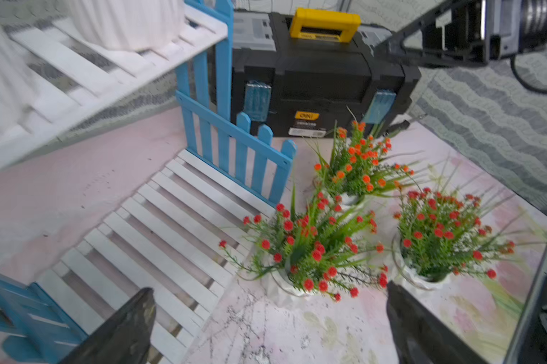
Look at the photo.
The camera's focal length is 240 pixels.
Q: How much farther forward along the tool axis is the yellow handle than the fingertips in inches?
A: 16.7
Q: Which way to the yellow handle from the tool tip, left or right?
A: right
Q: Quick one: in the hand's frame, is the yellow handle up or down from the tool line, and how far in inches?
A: 4.2 up
